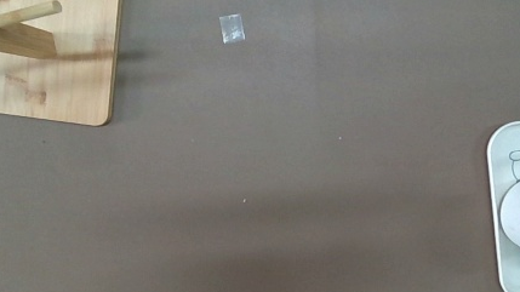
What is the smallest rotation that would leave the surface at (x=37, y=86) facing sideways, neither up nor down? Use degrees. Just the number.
90
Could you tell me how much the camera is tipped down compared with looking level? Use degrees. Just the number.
85
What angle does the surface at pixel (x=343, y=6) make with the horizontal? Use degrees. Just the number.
0
